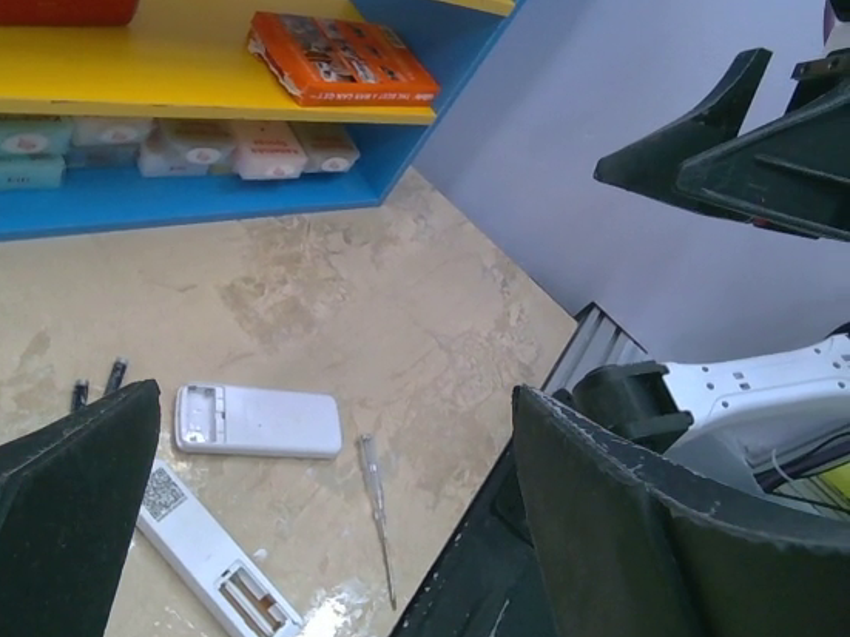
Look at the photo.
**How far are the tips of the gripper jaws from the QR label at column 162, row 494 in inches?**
11.8 in

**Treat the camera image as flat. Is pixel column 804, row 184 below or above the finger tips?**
above

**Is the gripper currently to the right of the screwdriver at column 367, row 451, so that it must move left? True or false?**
false

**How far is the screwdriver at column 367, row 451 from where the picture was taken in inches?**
20.5 in

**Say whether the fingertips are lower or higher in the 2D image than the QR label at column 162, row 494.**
higher

